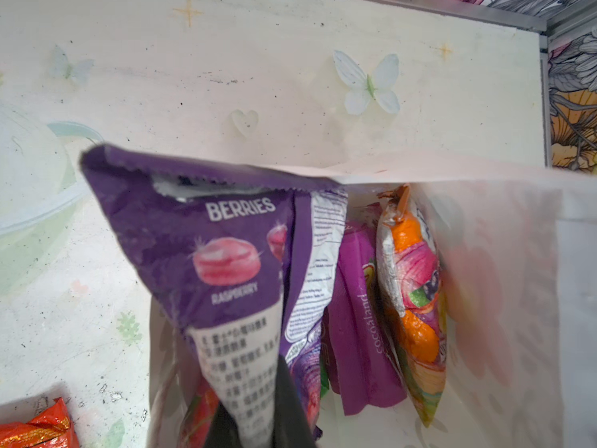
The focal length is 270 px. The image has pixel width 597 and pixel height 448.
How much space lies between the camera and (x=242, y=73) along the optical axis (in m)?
0.324

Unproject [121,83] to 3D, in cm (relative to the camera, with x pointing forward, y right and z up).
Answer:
(27.1, -19.8, 14.7)

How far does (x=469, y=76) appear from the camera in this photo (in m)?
0.462

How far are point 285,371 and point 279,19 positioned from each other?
0.389 meters

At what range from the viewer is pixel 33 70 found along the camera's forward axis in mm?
239

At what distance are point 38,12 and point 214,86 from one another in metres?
0.192

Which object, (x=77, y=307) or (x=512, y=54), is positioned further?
(x=512, y=54)

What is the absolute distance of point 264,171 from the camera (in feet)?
0.252

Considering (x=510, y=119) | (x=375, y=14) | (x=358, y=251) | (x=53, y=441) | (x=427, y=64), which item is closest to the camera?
(x=358, y=251)

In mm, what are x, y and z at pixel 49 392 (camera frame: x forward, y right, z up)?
(243, -256, -163)

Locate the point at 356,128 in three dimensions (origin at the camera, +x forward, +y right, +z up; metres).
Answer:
(0.384, 0.077, 0.124)

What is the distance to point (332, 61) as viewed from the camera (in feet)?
1.218

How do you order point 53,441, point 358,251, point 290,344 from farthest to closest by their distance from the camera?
1. point 53,441
2. point 358,251
3. point 290,344

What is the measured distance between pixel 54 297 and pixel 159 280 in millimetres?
295

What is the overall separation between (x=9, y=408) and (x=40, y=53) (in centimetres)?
34.2

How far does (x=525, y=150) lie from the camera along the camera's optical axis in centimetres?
50.4

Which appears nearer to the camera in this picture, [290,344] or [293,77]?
[290,344]

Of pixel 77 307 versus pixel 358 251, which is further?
pixel 77 307

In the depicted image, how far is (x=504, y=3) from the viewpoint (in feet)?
1.663

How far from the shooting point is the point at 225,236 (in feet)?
0.206

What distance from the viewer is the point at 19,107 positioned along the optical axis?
0.235 m

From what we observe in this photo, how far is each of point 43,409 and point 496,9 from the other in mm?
831

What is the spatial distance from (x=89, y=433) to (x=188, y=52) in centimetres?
41.1
